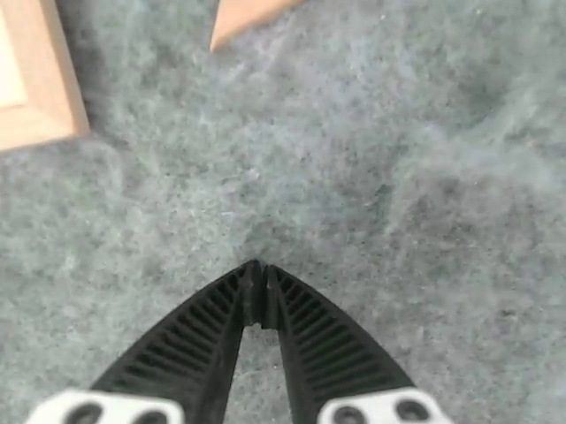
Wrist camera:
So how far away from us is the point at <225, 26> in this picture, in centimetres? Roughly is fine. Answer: 11 cm
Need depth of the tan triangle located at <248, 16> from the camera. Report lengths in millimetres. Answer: 108 mm
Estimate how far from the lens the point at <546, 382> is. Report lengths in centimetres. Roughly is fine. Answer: 14 cm
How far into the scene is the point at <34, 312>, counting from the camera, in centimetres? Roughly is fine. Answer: 12 cm
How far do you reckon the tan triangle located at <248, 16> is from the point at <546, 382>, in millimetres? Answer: 152 mm
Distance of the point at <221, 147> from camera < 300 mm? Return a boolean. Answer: true
